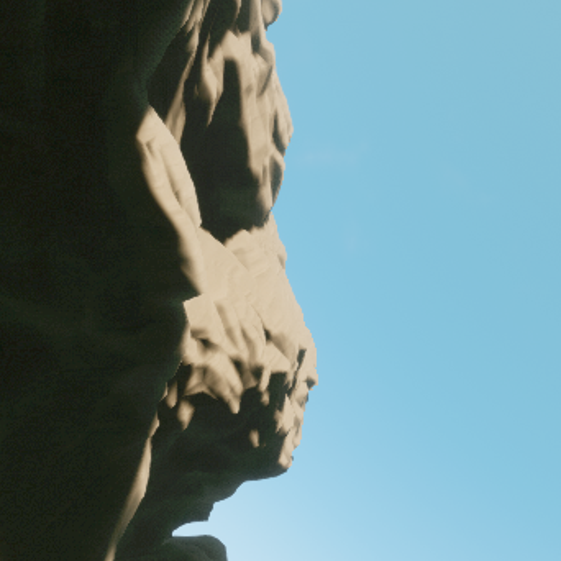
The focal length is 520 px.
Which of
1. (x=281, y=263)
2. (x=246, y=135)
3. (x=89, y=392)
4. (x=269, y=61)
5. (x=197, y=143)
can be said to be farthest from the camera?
(x=281, y=263)

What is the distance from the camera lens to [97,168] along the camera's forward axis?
2253 cm

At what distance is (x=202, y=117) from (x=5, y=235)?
23765mm

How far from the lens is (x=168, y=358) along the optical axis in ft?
85.2

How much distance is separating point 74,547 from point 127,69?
21736 millimetres

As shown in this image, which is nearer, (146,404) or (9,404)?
(9,404)

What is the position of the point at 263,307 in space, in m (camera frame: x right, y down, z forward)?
(-1.15, 2.54, 43.67)

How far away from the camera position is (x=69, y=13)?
19861 mm

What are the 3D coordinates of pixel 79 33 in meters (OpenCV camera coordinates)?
(-6.40, -7.90, 20.15)

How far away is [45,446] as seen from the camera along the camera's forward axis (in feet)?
80.6

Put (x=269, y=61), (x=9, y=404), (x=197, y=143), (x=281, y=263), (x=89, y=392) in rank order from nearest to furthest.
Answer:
(x=9, y=404), (x=89, y=392), (x=197, y=143), (x=269, y=61), (x=281, y=263)

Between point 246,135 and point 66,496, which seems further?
point 246,135

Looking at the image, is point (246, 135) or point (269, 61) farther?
point (269, 61)

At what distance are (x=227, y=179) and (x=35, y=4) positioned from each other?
1238 inches

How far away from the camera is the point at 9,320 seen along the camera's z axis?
23250mm

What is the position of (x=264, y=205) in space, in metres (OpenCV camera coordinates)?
(-1.08, -6.64, 52.70)

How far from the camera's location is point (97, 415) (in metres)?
26.2

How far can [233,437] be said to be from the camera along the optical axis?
40.6 m

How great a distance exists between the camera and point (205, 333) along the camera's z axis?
111 feet

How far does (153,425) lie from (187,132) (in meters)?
22.1

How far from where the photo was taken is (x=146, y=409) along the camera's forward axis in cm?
2748

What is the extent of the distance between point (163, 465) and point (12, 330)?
17173 mm

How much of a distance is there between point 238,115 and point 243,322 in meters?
18.6
